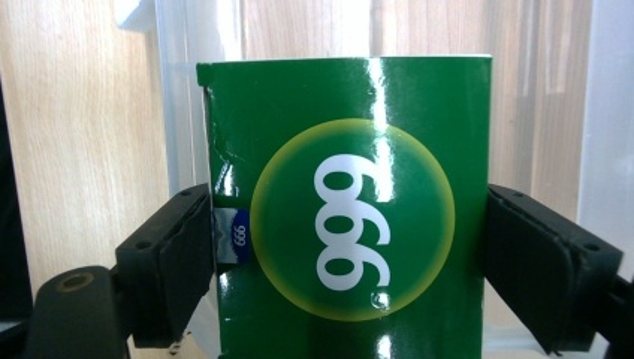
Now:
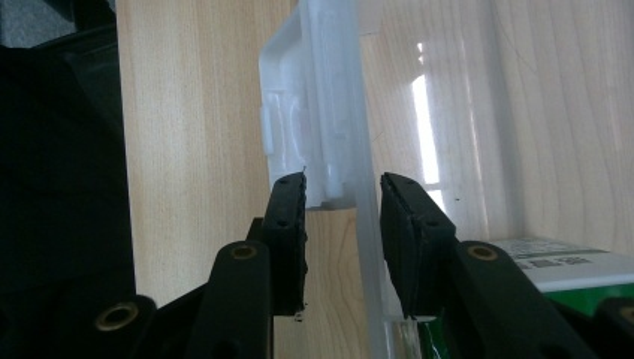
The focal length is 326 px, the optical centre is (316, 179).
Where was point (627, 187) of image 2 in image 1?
hidden
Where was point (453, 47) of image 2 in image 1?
out of view
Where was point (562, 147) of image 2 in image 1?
[417, 26]
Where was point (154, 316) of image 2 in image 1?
on the gripper
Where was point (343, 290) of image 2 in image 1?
hidden
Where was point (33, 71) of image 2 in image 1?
out of view
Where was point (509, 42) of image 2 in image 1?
out of view
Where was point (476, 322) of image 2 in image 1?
on the gripper
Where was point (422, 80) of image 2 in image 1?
out of view
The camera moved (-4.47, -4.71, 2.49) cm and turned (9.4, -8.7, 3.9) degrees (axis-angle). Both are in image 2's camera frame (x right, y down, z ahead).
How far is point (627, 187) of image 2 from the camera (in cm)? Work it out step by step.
In image 1: hidden, so can't triangulate
Estimated depth: about 16.3 cm
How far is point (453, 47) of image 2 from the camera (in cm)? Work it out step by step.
In image 1: out of view, so can't triangulate
Estimated depth: about 17.7 cm
